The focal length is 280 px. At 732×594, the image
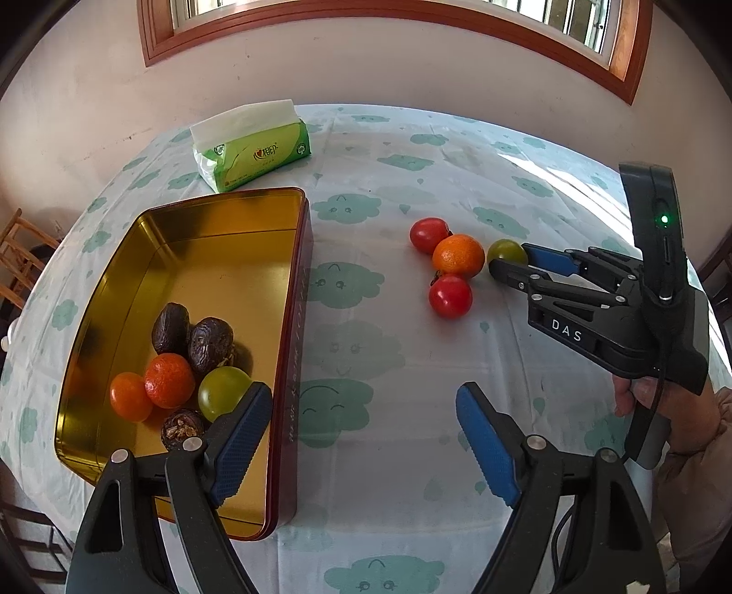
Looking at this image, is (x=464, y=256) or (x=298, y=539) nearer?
(x=298, y=539)

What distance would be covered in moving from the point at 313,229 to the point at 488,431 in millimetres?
222

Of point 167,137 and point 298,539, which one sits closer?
point 298,539

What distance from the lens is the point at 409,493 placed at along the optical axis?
138 mm

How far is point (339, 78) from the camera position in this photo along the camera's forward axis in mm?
561

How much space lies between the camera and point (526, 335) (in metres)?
0.196

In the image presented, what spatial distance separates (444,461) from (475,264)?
140mm

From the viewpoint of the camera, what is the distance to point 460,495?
136 mm

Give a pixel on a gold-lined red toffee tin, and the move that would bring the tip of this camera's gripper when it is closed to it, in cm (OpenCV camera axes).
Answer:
(292, 282), offset (-4.0, -5.1, 2.4)

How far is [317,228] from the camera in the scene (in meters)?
0.250

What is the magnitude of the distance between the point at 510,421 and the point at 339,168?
0.320m

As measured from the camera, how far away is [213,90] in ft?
1.818

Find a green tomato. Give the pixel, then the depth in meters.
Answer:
(222, 393), 0.135 meters

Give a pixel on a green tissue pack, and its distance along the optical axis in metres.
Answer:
[256,150], 0.268 metres

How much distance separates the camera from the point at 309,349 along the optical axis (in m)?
0.186

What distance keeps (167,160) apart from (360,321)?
18.89 inches

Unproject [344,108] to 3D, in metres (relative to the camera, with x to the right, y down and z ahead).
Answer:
(-0.038, -0.396, 0.445)

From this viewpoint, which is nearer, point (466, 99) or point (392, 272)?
point (392, 272)

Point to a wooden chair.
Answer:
(18, 256)

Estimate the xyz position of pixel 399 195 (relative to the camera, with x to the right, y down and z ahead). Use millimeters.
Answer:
(38, -123, 281)

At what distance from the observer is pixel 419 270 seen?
0.226 m
